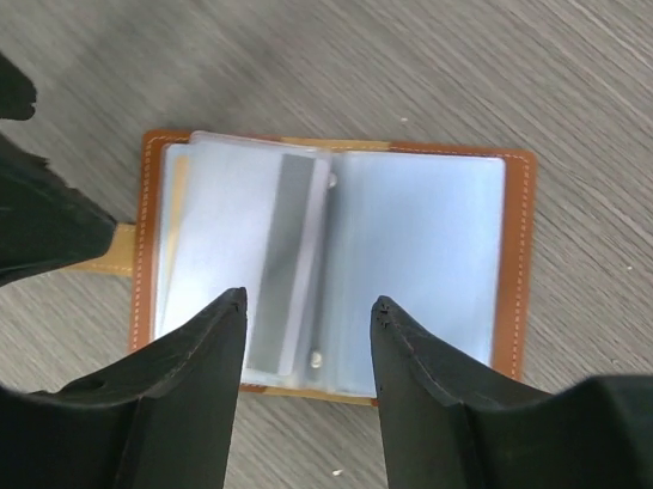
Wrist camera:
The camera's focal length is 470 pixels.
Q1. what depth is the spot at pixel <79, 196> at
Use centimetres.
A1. 12.5

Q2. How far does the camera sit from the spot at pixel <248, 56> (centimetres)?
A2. 19.4

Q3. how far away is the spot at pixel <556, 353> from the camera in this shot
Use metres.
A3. 0.186

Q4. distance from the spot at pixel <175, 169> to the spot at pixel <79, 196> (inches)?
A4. 2.6

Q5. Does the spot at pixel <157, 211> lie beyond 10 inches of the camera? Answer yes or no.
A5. No.

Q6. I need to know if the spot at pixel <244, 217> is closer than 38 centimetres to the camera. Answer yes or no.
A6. Yes.

